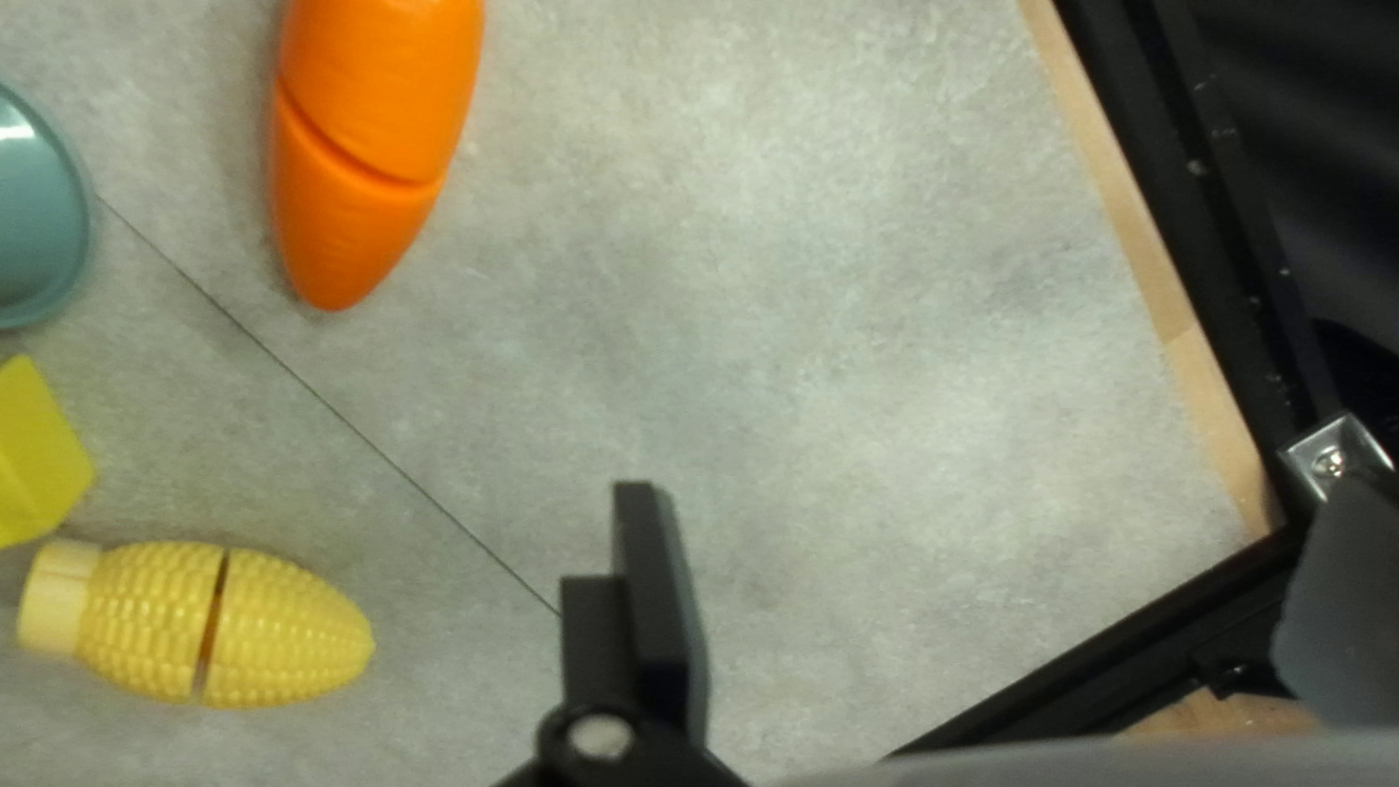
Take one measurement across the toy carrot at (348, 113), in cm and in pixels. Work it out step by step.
Actual size ≈ 3.3 cm
Edges: (273, 104), (463, 128)
Size in the image = √((463 - 273)² + (128 - 104)²) = 192 px
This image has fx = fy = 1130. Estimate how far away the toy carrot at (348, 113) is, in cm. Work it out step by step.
Distance from the camera = focal length · actual size / size in the image = 1130 · 3.3 / 192 = 19.4 cm
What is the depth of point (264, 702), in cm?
26.0
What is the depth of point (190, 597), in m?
0.247
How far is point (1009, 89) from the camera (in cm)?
23.5
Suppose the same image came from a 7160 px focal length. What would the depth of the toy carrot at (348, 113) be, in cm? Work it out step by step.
Distance from the camera = focal length · actual size / size in the image = 7160 · 3.3 / 192 = 123.1 cm
